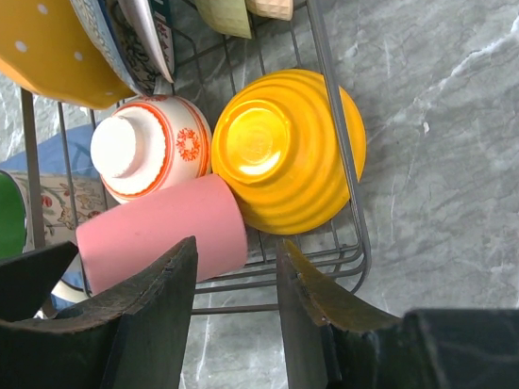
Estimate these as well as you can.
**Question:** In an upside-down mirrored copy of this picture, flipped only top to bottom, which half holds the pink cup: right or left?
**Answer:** Left

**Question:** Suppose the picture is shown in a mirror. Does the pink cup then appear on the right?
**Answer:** Yes

